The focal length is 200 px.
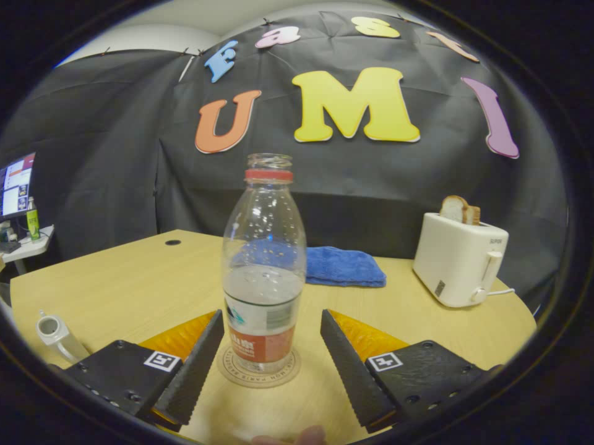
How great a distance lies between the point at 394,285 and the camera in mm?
352

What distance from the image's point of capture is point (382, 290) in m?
0.337

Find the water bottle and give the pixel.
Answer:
(264, 272)

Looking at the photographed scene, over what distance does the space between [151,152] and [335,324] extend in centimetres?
109.5

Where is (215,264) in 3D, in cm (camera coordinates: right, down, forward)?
(-18.2, 10.5, 42.5)

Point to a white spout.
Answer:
(53,334)

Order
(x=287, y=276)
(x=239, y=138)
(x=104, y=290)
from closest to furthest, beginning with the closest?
(x=287, y=276)
(x=104, y=290)
(x=239, y=138)

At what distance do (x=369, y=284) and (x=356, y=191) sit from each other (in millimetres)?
247

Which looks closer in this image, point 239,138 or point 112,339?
point 112,339

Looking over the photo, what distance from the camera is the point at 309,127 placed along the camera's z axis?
1.682 feet

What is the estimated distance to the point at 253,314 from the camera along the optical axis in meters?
0.117

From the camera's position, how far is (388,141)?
42.4 cm

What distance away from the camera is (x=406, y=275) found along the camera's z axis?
1.292ft

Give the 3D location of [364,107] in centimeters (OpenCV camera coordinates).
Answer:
(18.6, -34.3, 43.4)

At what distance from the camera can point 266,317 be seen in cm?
11.8

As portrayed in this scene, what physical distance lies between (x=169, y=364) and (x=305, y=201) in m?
0.505

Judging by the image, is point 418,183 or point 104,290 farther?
point 418,183

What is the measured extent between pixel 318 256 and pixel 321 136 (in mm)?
352

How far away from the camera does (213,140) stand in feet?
2.174
